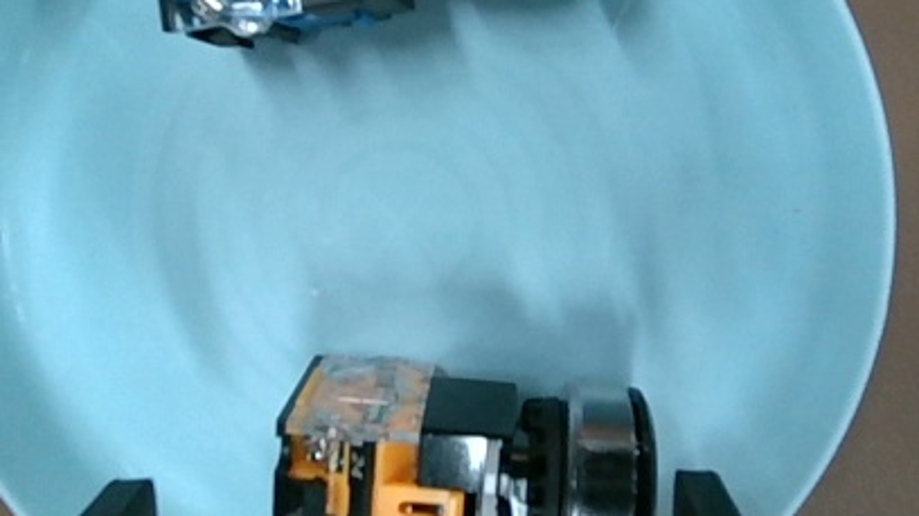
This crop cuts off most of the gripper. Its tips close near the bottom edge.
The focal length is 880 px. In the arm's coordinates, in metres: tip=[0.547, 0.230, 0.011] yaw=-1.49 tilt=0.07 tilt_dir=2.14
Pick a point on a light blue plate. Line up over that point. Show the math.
Light blue plate: pixel (541, 185)
Spot straight below the gripper: (420, 492)
Error right in the picture ≈ 0.024 m
Error up in the picture ≈ 0.055 m
Picture right, in the arm's axes = (cos(yaw), sin(yaw)) = (cos(-1.49), sin(-1.49)) = (0.081, -0.997)
Picture up, in the arm's axes = (-sin(yaw), cos(yaw)) = (0.997, 0.081)
Move = error right * picture right + error up * picture up = 0.024 * (0.081, -0.997) + 0.055 * (0.997, 0.081) = (0.057, -0.019) m
Goal = tip + move = (0.547, 0.230) + (0.057, -0.019) = (0.604, 0.211) m
Length of the move = sqrt(0.057^2 + (-0.019)^2) = 0.060 m
Lined up to begin with (within 0.02 m)? 0.060 >= 0.02, so no
